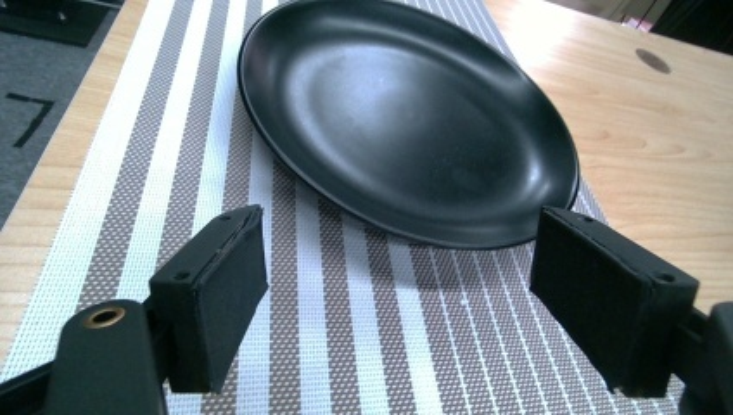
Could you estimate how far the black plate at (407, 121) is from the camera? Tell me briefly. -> Approximately 24.6 centimeters.
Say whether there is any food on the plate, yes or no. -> No, the plate is empty.
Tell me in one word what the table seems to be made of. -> Wood
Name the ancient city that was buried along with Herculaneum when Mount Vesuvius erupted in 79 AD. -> Pompeii was buried along with Herculaneum by the eruption.
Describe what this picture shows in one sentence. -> A black oval plate sits on a striped gray and white placemat on a light wooden table, with two dark gripper fingers reaching in from the sides.
